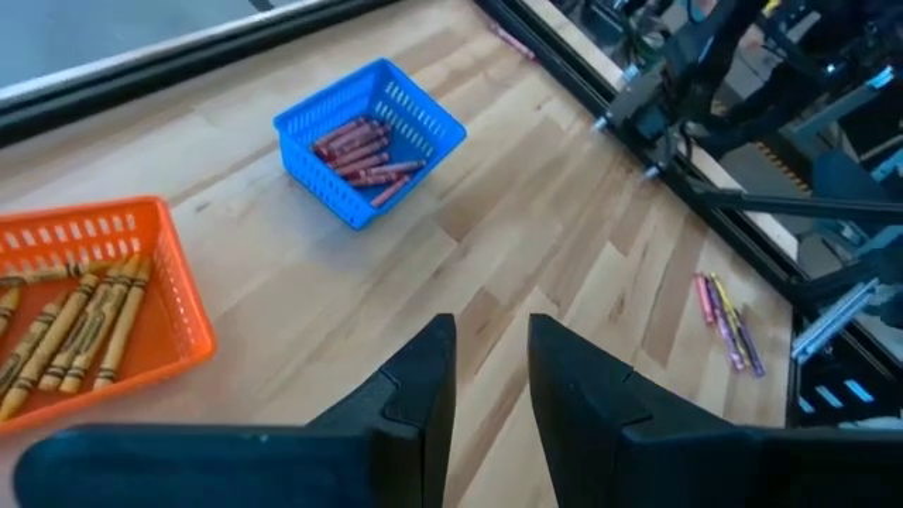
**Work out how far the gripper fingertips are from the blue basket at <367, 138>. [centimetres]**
About 38.1cm.

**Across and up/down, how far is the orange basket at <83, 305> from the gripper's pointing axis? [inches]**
9.5in to the left, then 2.7in down.

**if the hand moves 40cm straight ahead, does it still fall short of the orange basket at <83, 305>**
Nope.

